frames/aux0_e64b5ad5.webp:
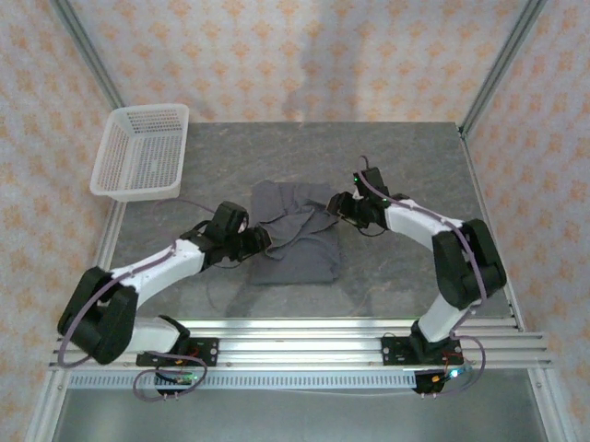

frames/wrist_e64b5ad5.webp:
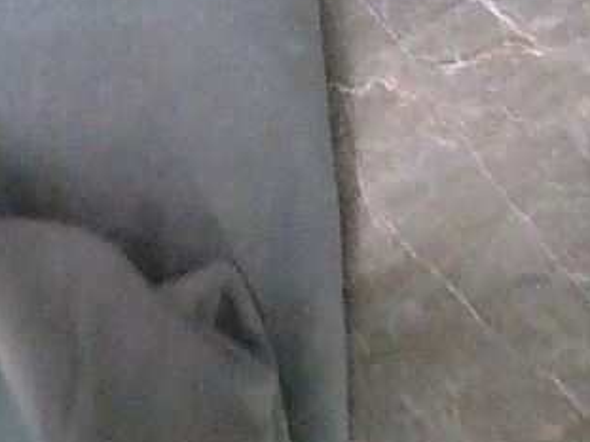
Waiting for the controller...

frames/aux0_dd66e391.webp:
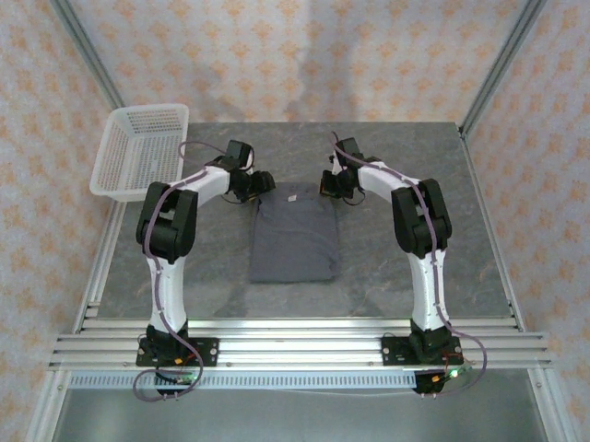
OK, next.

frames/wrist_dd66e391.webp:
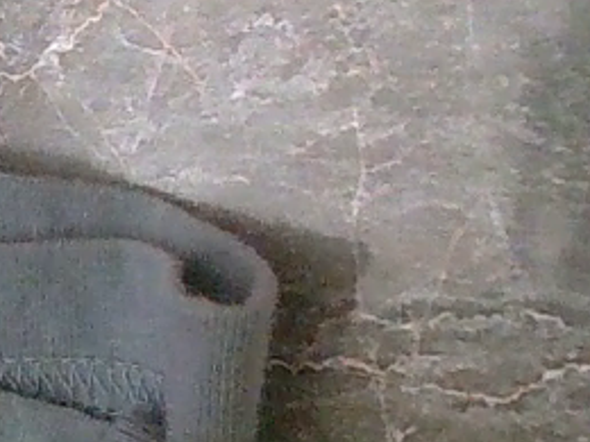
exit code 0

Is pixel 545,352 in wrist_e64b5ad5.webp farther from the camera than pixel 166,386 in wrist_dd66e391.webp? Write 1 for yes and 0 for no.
1
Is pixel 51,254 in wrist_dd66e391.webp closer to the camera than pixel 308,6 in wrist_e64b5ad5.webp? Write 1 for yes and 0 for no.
1
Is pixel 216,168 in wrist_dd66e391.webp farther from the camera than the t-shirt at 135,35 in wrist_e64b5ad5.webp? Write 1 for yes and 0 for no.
0
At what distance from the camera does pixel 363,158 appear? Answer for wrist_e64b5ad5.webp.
~14.1 cm
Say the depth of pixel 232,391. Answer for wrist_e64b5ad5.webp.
~11.7 cm
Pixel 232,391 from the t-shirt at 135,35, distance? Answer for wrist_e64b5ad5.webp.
~8.4 cm
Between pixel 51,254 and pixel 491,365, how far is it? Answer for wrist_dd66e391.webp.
~4.9 cm
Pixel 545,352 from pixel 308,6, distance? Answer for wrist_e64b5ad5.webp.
~7.4 cm
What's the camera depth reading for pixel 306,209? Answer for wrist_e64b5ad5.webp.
~14.4 cm
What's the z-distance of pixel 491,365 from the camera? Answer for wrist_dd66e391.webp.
~8.9 cm
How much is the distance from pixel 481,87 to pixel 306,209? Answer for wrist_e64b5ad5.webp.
~3.7 cm
